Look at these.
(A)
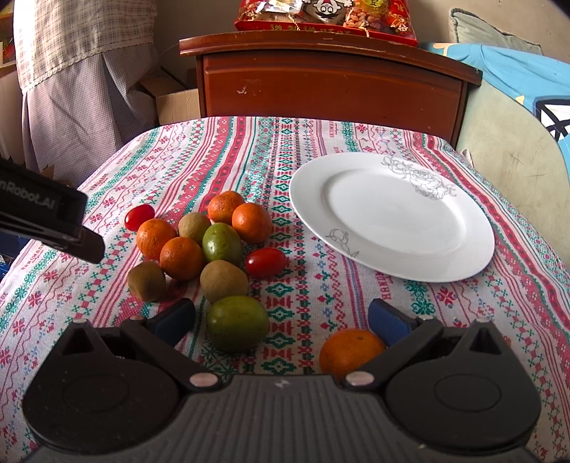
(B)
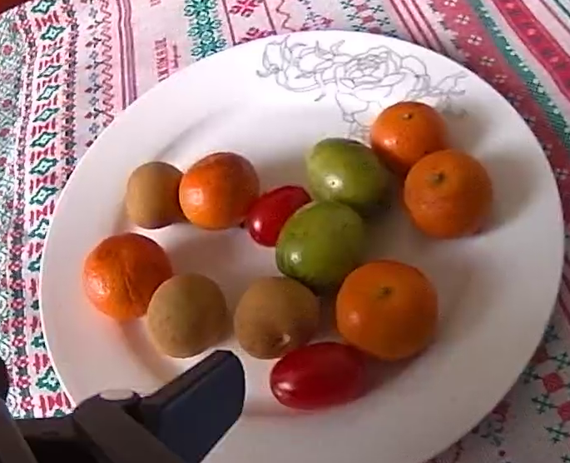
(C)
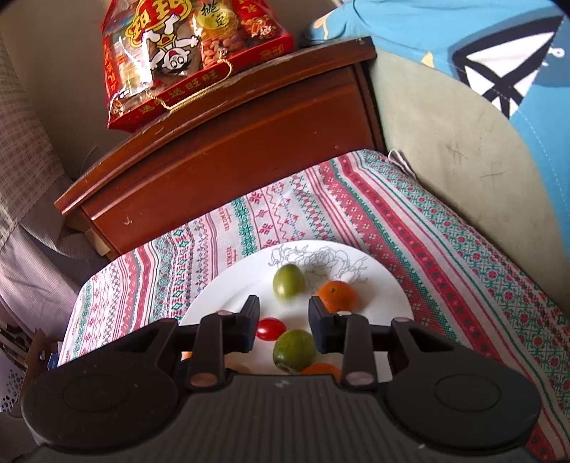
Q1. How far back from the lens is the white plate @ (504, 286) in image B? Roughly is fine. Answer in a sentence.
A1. The image puts the white plate @ (504, 286) in image B at a depth of 201 millimeters.

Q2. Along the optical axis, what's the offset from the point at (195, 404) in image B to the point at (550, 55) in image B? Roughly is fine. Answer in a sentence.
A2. Relative to the point at (195, 404) in image B, the point at (550, 55) in image B is further back by 145 millimeters.

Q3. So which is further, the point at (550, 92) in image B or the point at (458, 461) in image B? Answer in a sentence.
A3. Comparing how far the point at (550, 92) in image B and the point at (458, 461) in image B are from the camera, the farther is the point at (550, 92) in image B.

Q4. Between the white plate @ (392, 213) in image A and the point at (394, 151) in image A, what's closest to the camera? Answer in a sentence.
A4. Looking at the white plate @ (392, 213) in image A and the point at (394, 151) in image A, the camera sits closer to the white plate @ (392, 213) in image A.

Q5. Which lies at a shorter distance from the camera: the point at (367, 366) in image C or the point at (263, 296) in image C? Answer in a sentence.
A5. Between the point at (367, 366) in image C and the point at (263, 296) in image C, the one more in the foreground is the point at (367, 366) in image C.

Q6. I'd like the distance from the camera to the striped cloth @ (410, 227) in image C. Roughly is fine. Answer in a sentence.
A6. The range from the camera to the striped cloth @ (410, 227) in image C is 230 millimeters.

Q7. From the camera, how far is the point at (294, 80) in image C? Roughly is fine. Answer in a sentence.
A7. In camera coordinates, the point at (294, 80) in image C has a depth of 263 millimeters.

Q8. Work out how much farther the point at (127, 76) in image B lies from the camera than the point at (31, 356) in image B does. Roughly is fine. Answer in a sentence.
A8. Subtracting the depth of the point at (31, 356) in image B from that of the point at (127, 76) in image B gives 76 millimeters.

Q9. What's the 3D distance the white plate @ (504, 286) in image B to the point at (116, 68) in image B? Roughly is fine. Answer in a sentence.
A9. distance from the white plate @ (504, 286) in image B to the point at (116, 68) in image B is roughly 236 millimeters

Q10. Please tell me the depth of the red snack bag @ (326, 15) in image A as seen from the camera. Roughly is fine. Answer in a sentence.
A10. Measured from the camera, the red snack bag @ (326, 15) in image A is 410 millimeters away.

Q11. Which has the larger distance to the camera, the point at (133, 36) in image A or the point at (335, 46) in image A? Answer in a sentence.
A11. From the camera's viewpoint, the farther of the point at (133, 36) in image A and the point at (335, 46) in image A is the point at (133, 36) in image A.

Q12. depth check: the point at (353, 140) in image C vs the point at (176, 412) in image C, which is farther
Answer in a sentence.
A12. Of the point at (353, 140) in image C and the point at (176, 412) in image C, the camera is farther from the point at (353, 140) in image C.

